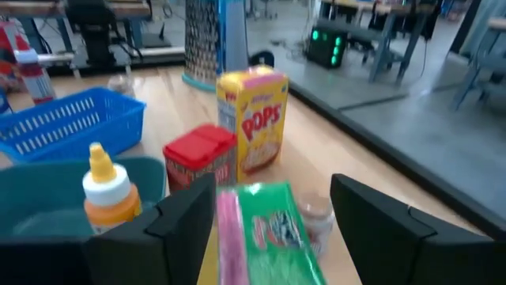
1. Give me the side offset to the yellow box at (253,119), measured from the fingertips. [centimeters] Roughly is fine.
1 cm left
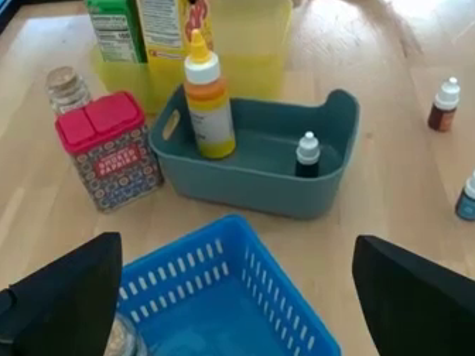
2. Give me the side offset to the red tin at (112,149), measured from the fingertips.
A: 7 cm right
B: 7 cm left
B
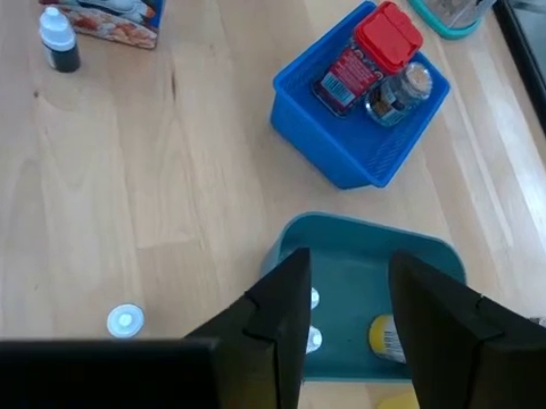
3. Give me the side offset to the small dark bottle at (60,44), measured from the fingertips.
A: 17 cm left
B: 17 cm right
A
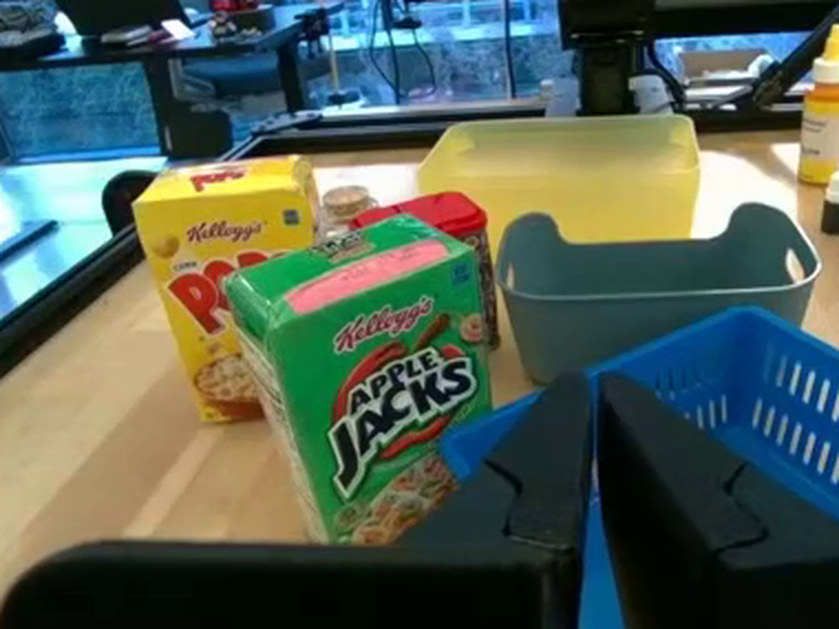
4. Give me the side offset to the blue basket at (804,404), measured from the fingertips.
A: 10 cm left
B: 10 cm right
B
